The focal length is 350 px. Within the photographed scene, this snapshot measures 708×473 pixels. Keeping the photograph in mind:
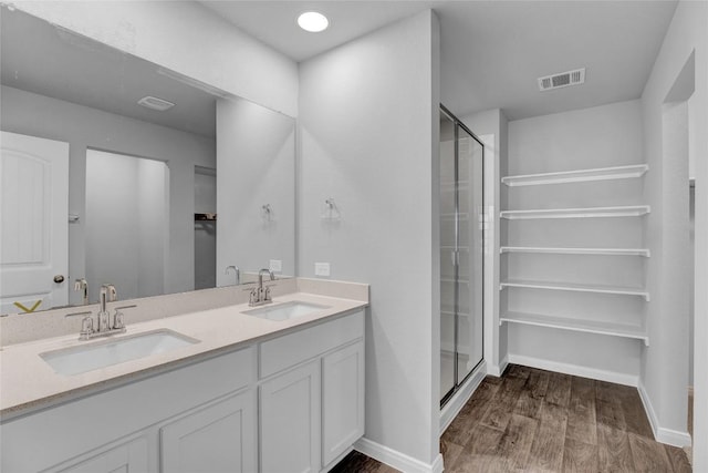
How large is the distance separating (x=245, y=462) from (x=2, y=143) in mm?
1545

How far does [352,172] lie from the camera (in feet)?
7.30

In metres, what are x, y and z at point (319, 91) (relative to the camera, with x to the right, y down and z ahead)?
(-0.24, -0.99, 2.41)

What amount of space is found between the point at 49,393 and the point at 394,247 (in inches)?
61.9

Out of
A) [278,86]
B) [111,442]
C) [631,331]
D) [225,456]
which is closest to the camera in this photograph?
[111,442]

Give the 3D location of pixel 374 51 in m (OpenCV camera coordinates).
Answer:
(0.12, -1.12, 2.13)

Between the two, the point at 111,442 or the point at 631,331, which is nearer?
the point at 111,442

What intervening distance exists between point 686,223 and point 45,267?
3428 millimetres

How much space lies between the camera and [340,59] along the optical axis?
229 cm

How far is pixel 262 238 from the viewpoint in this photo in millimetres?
2338

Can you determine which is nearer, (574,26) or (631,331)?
(574,26)

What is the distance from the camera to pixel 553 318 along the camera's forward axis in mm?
3396

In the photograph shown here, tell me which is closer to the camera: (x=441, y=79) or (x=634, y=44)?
(x=634, y=44)

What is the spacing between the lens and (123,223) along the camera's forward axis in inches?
67.8

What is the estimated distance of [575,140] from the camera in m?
3.40

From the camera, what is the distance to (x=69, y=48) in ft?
4.97

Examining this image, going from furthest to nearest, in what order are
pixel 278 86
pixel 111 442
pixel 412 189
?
pixel 278 86
pixel 412 189
pixel 111 442

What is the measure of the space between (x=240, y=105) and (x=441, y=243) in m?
1.61

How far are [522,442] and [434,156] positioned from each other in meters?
1.90

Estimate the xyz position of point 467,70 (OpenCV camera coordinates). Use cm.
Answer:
(84, -123, 261)

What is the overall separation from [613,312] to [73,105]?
13.7ft

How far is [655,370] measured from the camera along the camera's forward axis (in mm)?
2479

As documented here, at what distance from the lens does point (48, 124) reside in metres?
1.47
